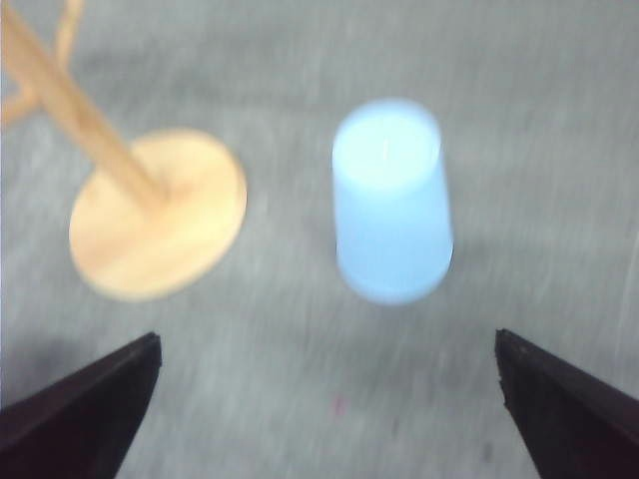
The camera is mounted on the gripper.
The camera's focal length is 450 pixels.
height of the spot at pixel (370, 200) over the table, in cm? It's 10.1 centimeters up.
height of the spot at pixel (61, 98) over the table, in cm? Its height is 13.9 centimeters.
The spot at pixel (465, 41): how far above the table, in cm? It's 0.0 centimeters up.
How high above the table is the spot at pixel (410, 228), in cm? It's 7.4 centimeters up.
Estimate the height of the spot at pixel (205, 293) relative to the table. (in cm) It's 0.0 centimeters up.
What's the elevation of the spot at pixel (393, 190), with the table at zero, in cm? Its height is 10.7 centimeters.
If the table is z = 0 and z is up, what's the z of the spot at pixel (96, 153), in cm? It's 9.1 centimeters up.
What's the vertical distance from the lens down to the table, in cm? It's 29.7 centimeters up.
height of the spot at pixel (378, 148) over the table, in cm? Its height is 10.9 centimeters.
